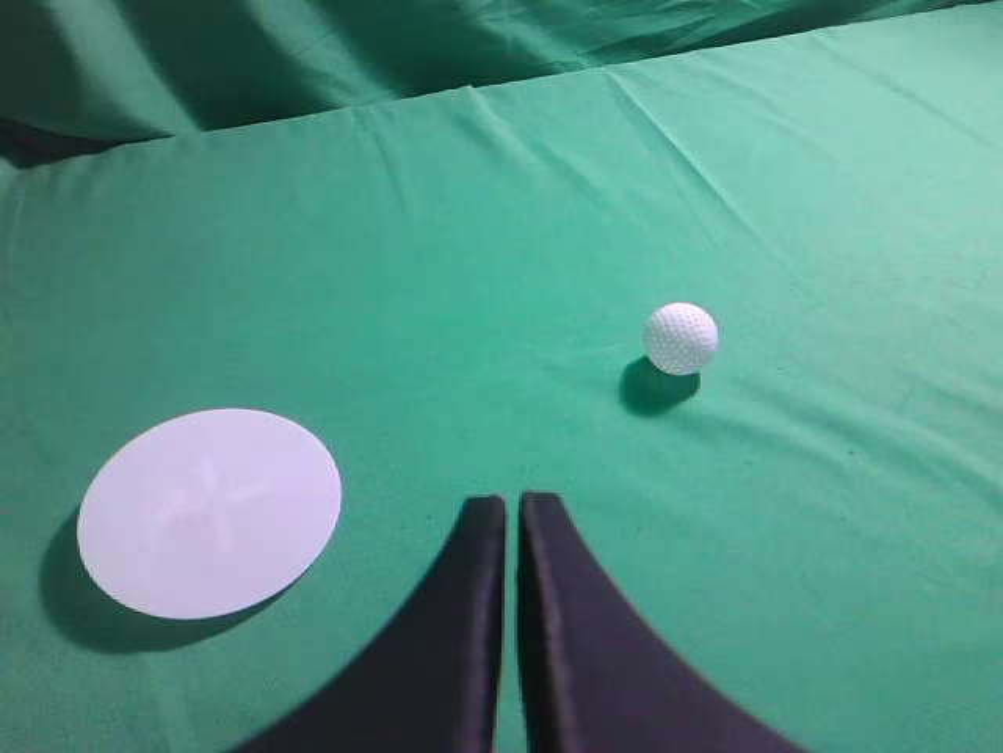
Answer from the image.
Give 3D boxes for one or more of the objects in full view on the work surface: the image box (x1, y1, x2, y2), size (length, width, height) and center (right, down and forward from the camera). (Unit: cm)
1. white plate: [77, 409, 342, 618]; [11.2, 11.1, 1.6]; [-13.7, 6.2, 37.4] cm
2. white golf ball: [644, 303, 718, 376]; [3.5, 2.7, 3.8]; [9.8, -1.6, 42.1] cm

